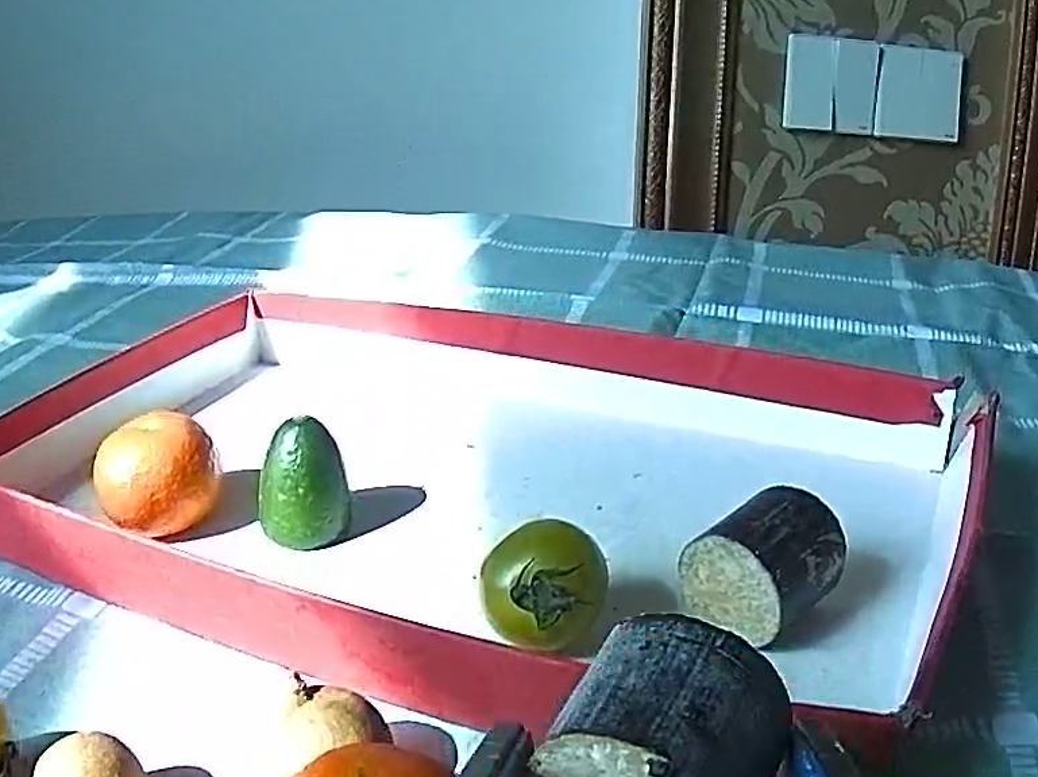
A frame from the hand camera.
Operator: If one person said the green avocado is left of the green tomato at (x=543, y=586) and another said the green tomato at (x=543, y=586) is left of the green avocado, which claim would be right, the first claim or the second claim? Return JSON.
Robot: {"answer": "the first claim"}
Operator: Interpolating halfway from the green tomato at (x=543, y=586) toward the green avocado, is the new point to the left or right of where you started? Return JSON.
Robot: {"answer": "left"}
